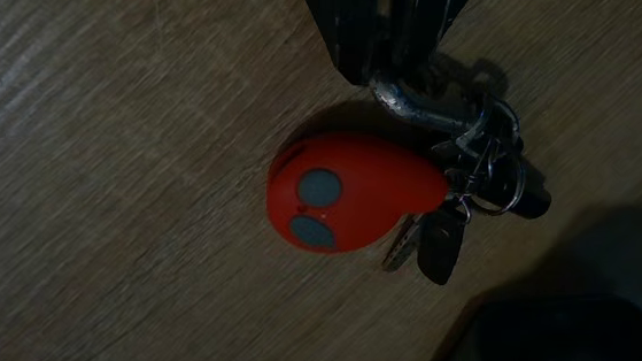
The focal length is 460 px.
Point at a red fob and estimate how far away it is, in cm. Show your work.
Position in the image: (340, 187)
Edges: (272, 223), (412, 153)
Size in pixels = sqrt((412 - 272)^2 + (223 - 153)^2) = 157 px
Physical size ≈ 4.3 cm
Depth = focal length * physical size / size in pixels = 460 * 4.3 / 157 = 12.6 cm
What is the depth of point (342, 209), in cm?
12.4
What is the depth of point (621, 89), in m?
0.166
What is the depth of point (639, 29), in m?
0.151
